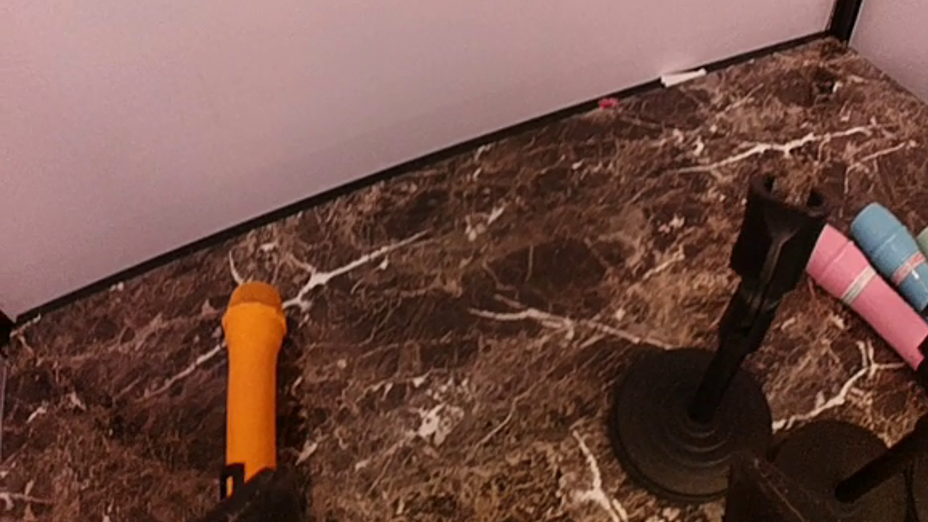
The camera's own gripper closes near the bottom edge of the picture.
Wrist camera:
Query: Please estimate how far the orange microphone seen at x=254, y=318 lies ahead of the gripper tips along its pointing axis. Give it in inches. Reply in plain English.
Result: Only counting the approach direction, the orange microphone seen at x=254, y=318 is forward of the fingertip plane by 9.3 inches.
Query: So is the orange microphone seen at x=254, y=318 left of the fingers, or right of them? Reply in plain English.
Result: To line up with the orange microphone seen at x=254, y=318, the gripper must shift left.
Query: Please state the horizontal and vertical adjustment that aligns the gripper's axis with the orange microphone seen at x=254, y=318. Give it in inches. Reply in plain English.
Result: The in-plane displacement from the gripper axis to the orange microphone seen at x=254, y=318 amounts to 7.1 inches to the left and 5.2 inches down.
